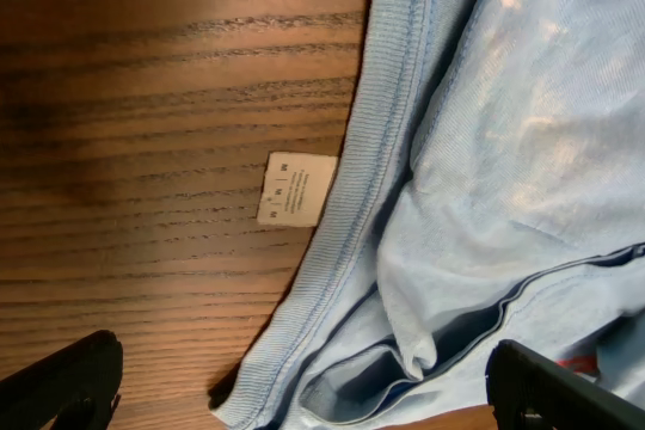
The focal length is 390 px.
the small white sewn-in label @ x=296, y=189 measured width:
0.9 inches
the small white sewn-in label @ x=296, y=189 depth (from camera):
5.2 inches
